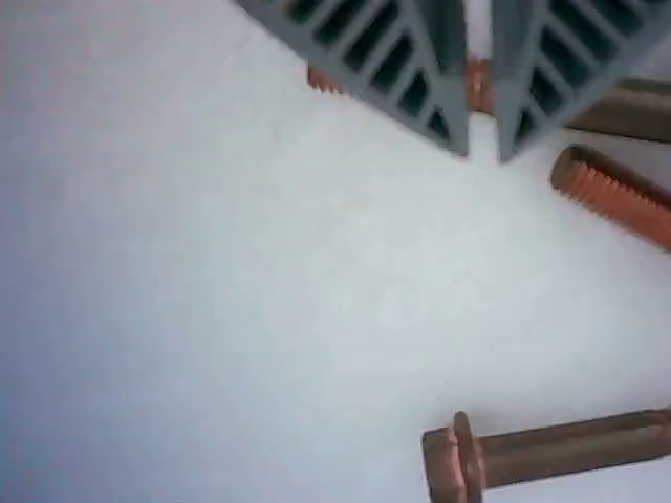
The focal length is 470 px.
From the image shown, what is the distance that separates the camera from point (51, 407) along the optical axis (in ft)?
0.581

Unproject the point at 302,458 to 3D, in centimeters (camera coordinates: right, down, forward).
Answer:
(-1.1, 7.3, 16.7)

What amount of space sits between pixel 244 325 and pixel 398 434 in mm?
72

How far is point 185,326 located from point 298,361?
4.8 centimetres

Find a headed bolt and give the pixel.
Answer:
(545, 453)

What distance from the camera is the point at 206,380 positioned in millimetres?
180

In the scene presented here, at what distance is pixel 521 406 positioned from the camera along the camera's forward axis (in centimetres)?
17.3

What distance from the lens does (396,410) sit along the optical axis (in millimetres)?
174

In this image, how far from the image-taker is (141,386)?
17.9 centimetres

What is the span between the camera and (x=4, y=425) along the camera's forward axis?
6.87 inches

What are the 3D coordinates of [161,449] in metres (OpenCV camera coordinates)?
(-0.062, 0.070, 0.169)

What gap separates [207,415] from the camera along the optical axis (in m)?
0.174

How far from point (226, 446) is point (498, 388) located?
0.332ft

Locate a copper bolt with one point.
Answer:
(479, 87)

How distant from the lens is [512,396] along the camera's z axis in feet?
0.573

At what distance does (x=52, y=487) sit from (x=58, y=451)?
1.2 cm
